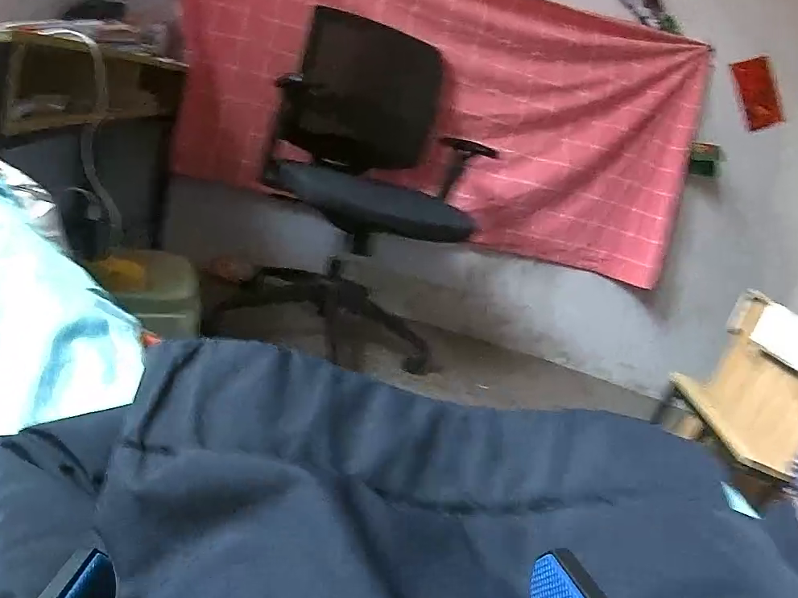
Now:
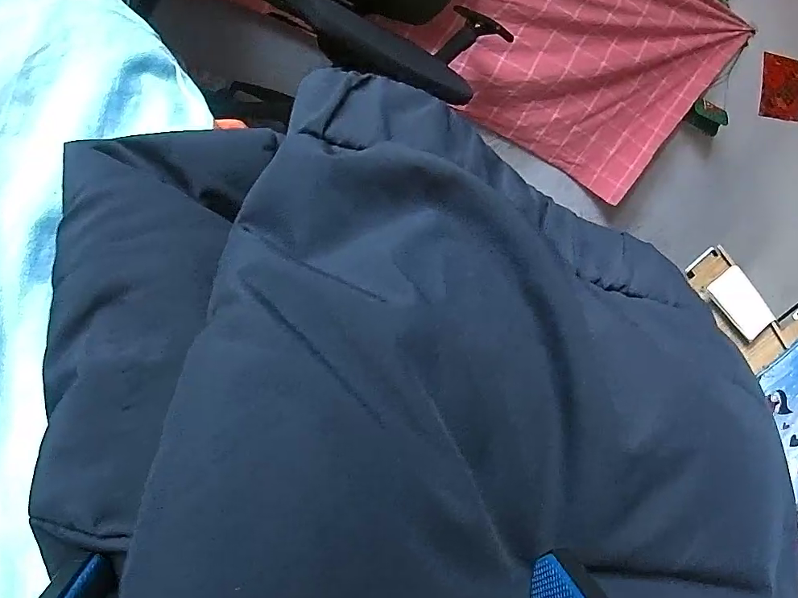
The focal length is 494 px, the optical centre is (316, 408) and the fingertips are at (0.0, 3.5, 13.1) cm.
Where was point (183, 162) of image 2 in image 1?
[76, 452]
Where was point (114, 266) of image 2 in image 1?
[6, 577]
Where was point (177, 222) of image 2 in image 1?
[60, 529]
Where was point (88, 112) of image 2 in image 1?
[25, 391]
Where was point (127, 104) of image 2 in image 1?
[59, 376]
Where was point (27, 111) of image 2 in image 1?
out of view
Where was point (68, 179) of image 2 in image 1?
out of view
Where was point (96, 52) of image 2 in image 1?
[29, 326]
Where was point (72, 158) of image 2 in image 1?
out of view
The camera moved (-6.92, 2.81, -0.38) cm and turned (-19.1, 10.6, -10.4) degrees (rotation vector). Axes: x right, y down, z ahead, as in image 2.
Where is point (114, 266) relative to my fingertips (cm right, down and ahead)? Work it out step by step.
Same point in image 1: (6, 577)
Lens distortion: too large to triangulate
Estimated depth ≈ 13.6 cm
Right of the camera ≈ -6.1 cm
Down from the camera ≈ -4.3 cm
From the fingertips = (right, down, depth) − fingertips = (-6.1, -4.3, 13.6) − (0.0, 3.5, 13.1) = (-6.1, -7.8, 0.5) cm
Between the fingers? no
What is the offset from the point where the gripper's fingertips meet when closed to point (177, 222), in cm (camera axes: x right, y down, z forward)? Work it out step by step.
Same point in image 1: (60, 529)
Lens distortion: significant, but it mostly cancels in the depth
Without the rotation = (60, 529) rotated by (19.1, -10.6, 10.4) degrees = (-71, 304)
Disparity in x = -71 − 177 = -248 px
Pixels from centre = -71 − 316 = -387 px
Depth = (focal length × move right − pixels from centre × move ahead) / disparity = (494 × (-6.92) − (-387) × (-0.38)) / (-248) = (-3418.48 − 147.06) / (-248) = -3565.54 / (-248) = 14.4 cm
Right of the camera ≈ -4.4 cm
Down from the camera ≈ -5.9 cm
From the fingertips = (right, down, depth) − fingertips = (-4.4, -5.9, 14.4) − (0.0, 3.5, 13.1) = (-4.4, -9.4, 1.3) cm
Between the fingers? no
